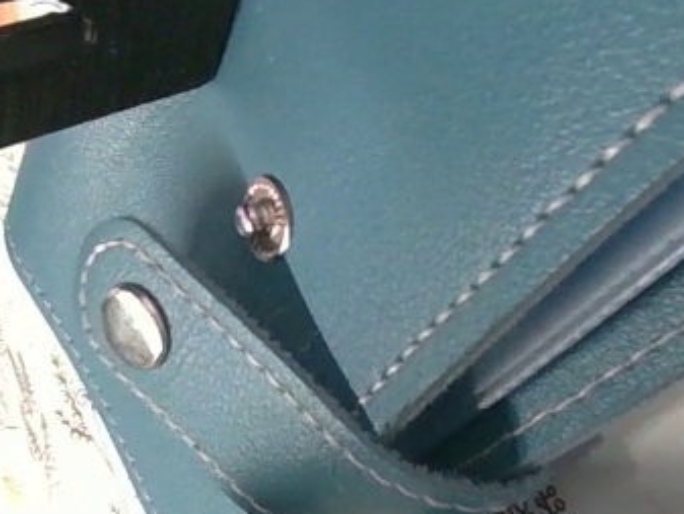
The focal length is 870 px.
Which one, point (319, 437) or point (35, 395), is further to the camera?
point (35, 395)

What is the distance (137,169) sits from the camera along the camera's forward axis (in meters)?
0.106

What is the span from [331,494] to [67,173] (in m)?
0.059

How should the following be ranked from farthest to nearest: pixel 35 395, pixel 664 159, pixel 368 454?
1. pixel 35 395
2. pixel 368 454
3. pixel 664 159

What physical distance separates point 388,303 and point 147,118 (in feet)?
0.141

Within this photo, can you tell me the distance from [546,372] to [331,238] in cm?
2.3

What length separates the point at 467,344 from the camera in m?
0.072

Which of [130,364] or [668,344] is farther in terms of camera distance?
[130,364]

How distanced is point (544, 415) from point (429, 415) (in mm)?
11

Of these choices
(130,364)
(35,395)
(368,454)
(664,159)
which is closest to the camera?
(664,159)

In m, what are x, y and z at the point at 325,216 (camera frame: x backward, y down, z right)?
(-0.083, -0.004, -0.002)

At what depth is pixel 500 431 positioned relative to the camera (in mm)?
78

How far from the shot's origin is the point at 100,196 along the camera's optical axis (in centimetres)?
11.3

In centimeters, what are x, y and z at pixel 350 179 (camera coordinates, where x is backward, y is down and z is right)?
(-8.0, -0.7, 0.1)

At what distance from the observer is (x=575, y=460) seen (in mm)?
86

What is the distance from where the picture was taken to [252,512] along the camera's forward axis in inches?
3.79

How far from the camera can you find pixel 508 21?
64 millimetres

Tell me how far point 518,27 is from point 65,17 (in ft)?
0.160

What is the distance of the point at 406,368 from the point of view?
0.253ft

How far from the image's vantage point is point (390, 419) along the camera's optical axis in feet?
0.261

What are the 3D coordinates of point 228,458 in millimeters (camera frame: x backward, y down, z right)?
(-95, 22, -13)

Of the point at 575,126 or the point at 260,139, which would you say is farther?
the point at 260,139
